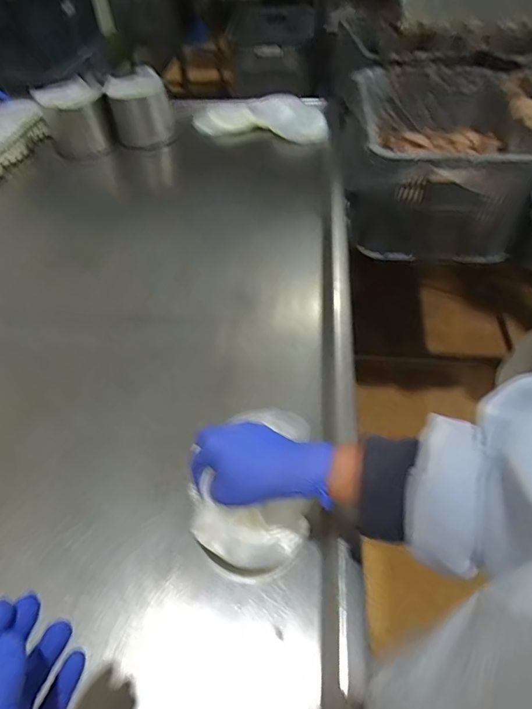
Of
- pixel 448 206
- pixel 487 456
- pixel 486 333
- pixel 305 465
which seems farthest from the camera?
pixel 486 333

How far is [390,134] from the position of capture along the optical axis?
4.061ft

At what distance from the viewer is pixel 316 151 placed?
0.973 m

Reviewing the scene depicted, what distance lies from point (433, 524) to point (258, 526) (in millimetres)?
168

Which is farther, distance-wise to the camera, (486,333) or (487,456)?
(486,333)

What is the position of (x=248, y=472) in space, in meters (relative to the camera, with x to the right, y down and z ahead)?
(-0.015, 0.103, 0.389)

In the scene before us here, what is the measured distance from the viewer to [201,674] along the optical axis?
378 mm

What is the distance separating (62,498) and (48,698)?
0.248m

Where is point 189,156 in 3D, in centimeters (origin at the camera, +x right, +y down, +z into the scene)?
(-17.8, -45.9, 103.4)

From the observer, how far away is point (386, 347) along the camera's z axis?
160.3 cm

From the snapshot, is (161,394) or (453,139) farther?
(453,139)

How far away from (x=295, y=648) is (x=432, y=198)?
0.852m

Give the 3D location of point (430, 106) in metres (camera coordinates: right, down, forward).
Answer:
(0.445, -0.670, 1.206)

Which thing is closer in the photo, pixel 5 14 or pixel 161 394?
pixel 161 394

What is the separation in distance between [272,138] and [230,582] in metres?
0.929

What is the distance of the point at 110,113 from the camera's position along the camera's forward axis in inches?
37.76

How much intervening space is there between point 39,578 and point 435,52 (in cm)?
146.8

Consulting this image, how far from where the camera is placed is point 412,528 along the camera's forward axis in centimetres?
33.8

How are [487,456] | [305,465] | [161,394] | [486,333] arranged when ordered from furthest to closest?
[486,333]
[161,394]
[305,465]
[487,456]

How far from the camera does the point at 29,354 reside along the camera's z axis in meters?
0.603

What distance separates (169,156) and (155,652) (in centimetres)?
97.3

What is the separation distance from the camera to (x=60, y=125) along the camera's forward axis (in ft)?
3.139

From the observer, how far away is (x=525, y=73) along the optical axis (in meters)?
1.106
